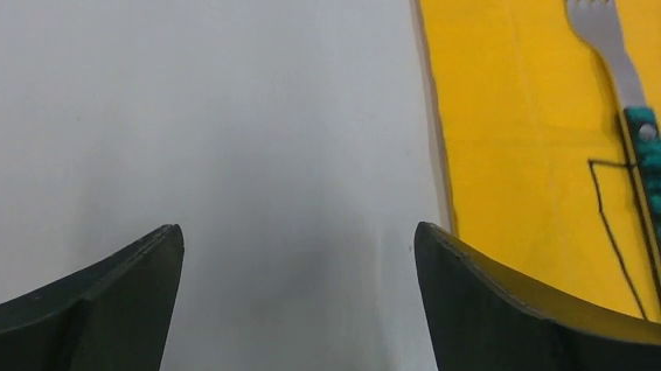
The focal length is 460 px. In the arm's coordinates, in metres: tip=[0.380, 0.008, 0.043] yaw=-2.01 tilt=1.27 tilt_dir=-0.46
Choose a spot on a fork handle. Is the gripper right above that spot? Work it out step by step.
Fork handle: at (641, 125)
Going straight down, the gripper lands at: (293, 253)
Offset right in the image ≈ 0.143 m
Offset up in the image ≈ 0.053 m
Image right, in the arm's axes = (cos(yaw), sin(yaw)) = (cos(-2.01), sin(-2.01)) = (-0.425, -0.905)
Image up, in the arm's axes = (-sin(yaw), cos(yaw)) = (0.905, -0.425)
Move = offset right * image right + offset up * image up = 0.143 * (-0.425, -0.905) + 0.053 * (0.905, -0.425) = (-0.013, -0.152) m
Target = tip + move = (0.380, 0.008) + (-0.013, -0.152) = (0.367, -0.144) m
Distance to move = sqrt((-0.013)^2 + (-0.152)^2) = 0.153 m
Lined up (within 0.02 m)? 0.153 >= 0.02, so no
